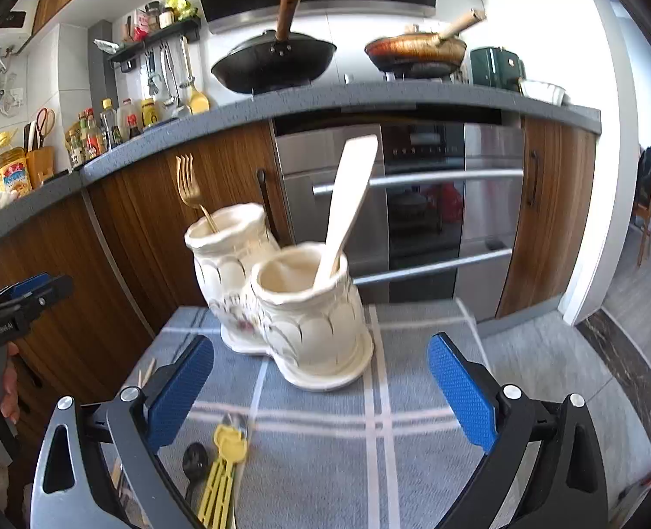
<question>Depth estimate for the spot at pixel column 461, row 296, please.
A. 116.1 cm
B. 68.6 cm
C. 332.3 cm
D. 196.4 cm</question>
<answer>B</answer>
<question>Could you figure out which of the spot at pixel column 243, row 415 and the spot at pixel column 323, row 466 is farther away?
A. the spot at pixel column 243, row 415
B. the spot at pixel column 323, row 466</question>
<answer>A</answer>
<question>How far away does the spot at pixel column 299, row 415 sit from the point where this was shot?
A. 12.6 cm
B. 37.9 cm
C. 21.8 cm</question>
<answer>C</answer>
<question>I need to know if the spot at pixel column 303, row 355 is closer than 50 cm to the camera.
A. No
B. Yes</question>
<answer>B</answer>
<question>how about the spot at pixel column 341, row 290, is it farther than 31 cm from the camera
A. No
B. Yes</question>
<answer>A</answer>
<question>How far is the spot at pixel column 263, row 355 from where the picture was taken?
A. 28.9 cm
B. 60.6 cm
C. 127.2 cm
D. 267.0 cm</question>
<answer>A</answer>
